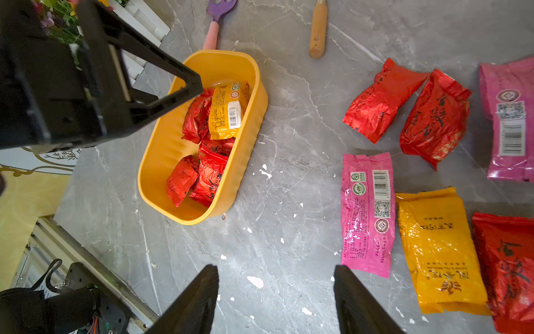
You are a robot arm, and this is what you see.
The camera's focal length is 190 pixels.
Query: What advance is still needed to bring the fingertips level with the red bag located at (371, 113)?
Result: 0.180 m.
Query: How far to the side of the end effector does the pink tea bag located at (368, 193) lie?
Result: Right: 0.106 m.
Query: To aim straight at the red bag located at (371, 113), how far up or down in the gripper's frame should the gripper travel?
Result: Up: 0.040 m.
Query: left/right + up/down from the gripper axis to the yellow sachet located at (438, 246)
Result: Right: 0.162 m, down: 0.059 m.
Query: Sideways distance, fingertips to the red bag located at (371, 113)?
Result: Right: 0.124 m.
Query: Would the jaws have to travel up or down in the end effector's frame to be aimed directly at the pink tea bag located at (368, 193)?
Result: Down.
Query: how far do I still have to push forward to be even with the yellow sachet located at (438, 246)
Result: 0.072 m.
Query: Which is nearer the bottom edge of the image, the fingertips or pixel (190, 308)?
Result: Pixel (190, 308).
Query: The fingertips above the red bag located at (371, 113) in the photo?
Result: No.
